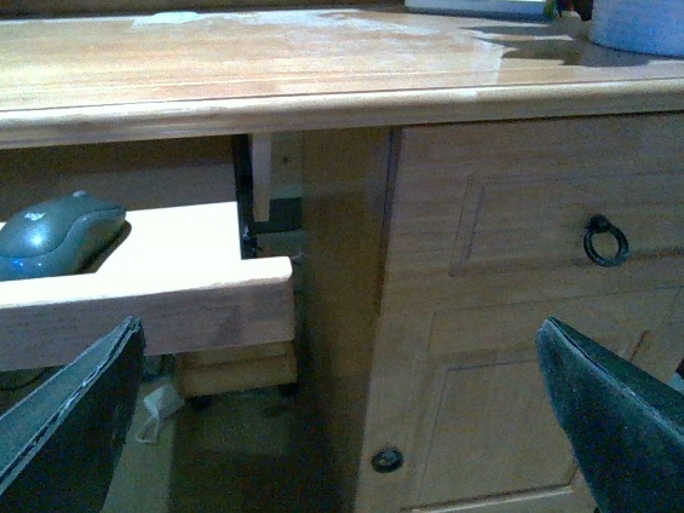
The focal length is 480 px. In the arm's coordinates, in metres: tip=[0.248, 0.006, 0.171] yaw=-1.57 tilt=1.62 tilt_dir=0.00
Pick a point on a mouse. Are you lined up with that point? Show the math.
Mouse: pixel (52, 237)
Spot straight below the gripper: (334, 412)
Error right in the image ~ -0.146 m
Error up in the image ~ 0.153 m
Image right, in the arm's axes = (cos(yaw), sin(yaw)) = (cos(-1.57), sin(-1.57)) = (0.001, -1.000)
Image up, in the arm's axes = (-sin(yaw), cos(yaw)) = (1.000, 0.001)
Move = error right * image right + error up * image up = -0.146 * (0.001, -1.000) + 0.153 * (1.000, 0.001) = (0.153, 0.146) m
New position = tip + move = (0.248, 0.006) + (0.153, 0.146) = (0.401, 0.152) m
Length of the move = sqrt(0.153**2 + 0.146**2) = 0.211 m
Lined up (within 0.02 m)? 0.211 >= 0.02, so no
